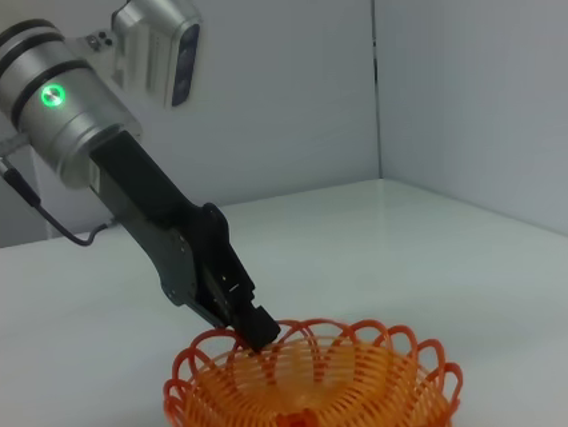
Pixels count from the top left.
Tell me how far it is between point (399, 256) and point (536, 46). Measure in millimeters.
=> Around 210 millimetres.
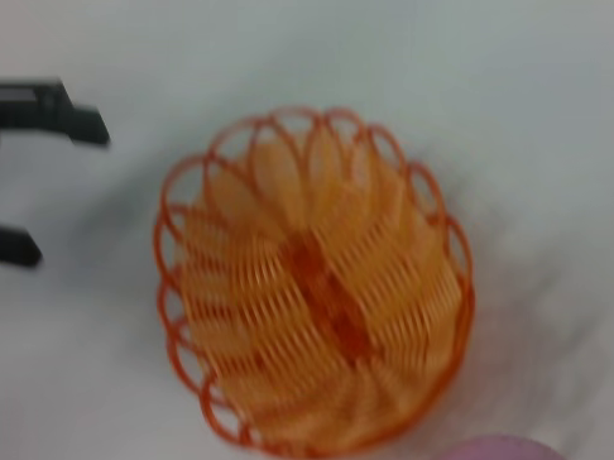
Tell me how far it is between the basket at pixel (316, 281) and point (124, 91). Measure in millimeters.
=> Around 221 millimetres.
